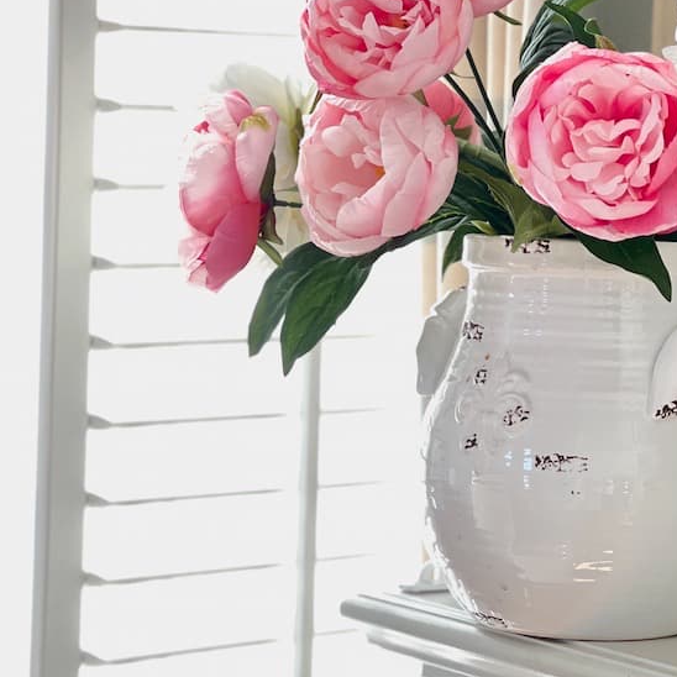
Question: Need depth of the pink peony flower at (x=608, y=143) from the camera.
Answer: Roughly 1.28 m from the viewpoint.

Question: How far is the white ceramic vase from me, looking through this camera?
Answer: Roughly 1.36 m from the viewpoint.

